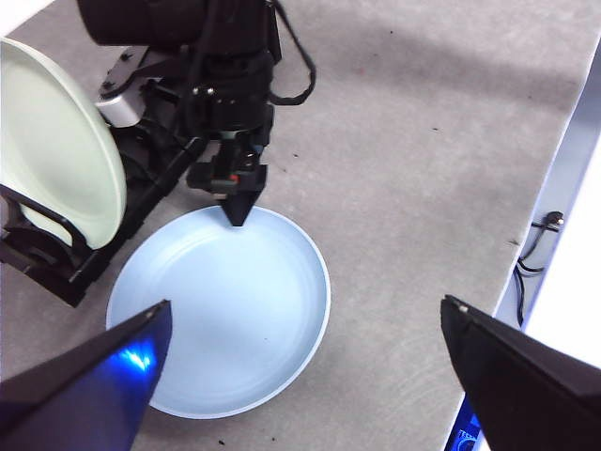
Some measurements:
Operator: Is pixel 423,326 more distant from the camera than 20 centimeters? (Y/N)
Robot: Y.
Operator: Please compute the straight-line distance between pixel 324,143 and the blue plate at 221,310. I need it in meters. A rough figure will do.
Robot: 0.23
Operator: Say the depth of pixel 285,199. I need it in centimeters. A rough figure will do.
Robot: 46
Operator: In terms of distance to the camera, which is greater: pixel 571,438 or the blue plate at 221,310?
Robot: blue plate at 221,310
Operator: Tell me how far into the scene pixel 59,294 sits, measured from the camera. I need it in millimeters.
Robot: 402
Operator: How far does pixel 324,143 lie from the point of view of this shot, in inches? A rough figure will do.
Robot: 20
